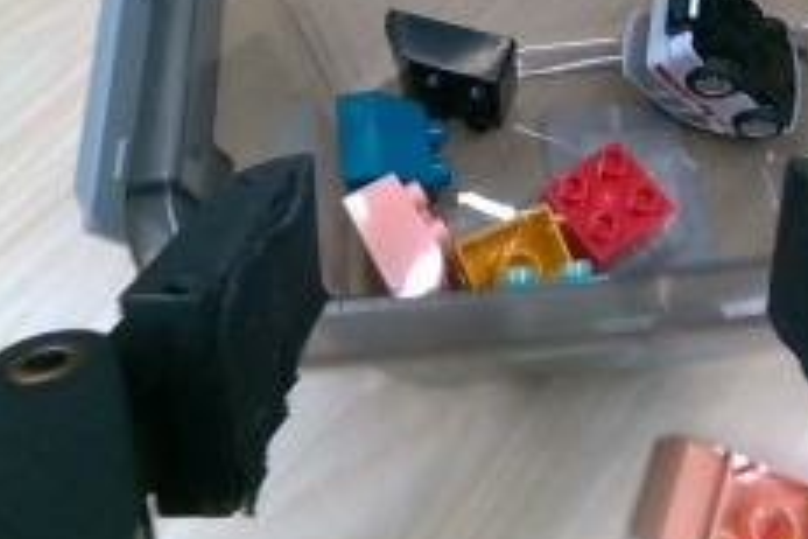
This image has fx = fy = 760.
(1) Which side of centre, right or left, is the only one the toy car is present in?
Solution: right
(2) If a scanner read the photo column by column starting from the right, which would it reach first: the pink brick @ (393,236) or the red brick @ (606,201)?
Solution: the red brick
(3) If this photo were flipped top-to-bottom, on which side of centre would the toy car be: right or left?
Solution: right
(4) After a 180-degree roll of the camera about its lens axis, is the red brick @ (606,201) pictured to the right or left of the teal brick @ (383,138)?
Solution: left
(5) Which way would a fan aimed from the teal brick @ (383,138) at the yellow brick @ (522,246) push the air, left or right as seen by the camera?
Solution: right
